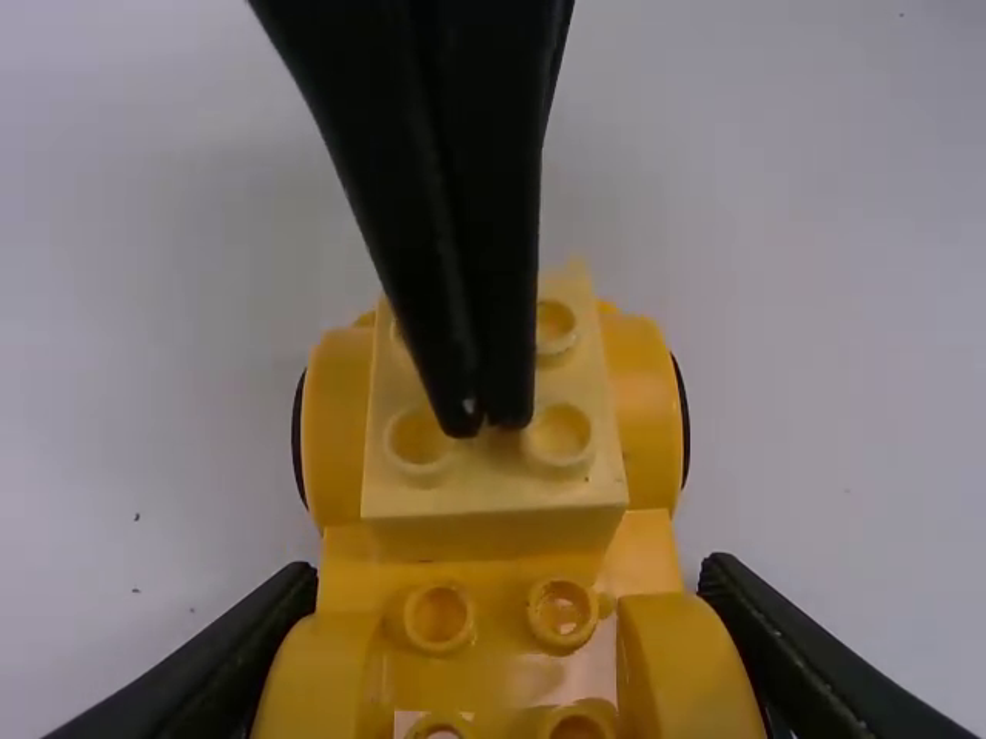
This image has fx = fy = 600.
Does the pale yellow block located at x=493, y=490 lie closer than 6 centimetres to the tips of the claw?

yes

